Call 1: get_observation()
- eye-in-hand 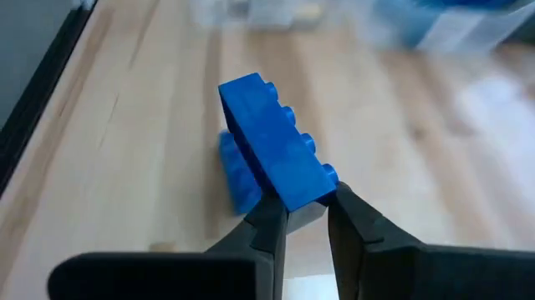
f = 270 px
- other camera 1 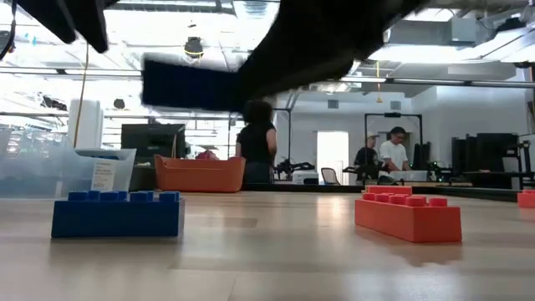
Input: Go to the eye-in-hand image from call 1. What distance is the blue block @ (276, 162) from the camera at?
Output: Depth: 0.098m.
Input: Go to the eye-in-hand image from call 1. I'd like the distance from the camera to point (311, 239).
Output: Maybe 0.189m.
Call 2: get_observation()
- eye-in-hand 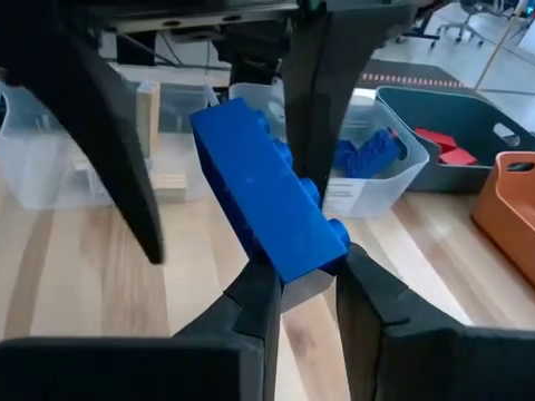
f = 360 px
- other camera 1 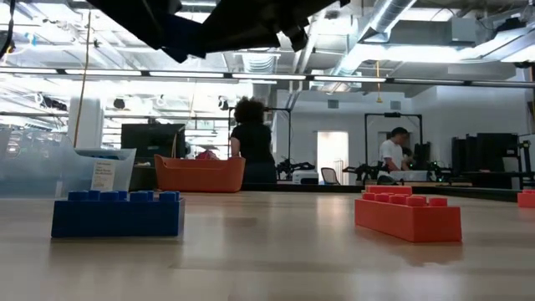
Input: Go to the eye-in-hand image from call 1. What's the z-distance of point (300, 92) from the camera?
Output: Point (300, 92) sits about 0.269m away.
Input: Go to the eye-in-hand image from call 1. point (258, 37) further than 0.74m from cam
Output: No
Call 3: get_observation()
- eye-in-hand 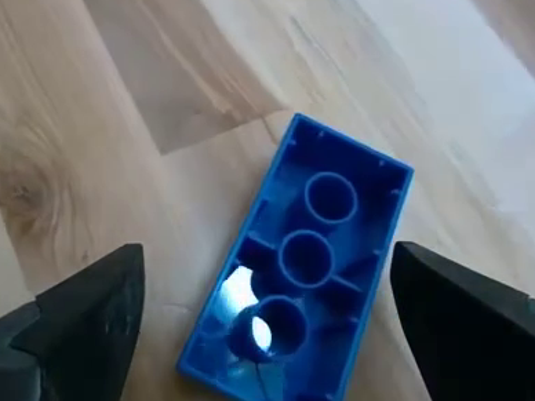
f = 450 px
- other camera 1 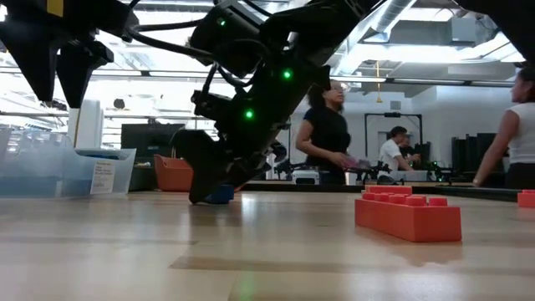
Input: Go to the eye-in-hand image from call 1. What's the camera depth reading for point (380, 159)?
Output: 0.236m from the camera.
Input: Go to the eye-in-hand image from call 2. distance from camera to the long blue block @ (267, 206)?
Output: That's 0.102m.
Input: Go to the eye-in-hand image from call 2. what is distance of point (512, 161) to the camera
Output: It's about 0.433m away.
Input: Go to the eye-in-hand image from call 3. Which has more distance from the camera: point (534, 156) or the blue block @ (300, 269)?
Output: The farther one is point (534, 156).
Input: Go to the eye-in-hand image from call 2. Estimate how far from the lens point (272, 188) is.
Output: Point (272, 188) sits about 0.104m away.
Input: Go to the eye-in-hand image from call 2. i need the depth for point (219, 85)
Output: Close to 0.490m.
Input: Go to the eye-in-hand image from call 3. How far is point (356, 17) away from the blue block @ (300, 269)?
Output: My estimate is 0.094m.
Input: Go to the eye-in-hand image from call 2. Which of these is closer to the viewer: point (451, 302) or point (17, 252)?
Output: Point (17, 252) is the nearer one.
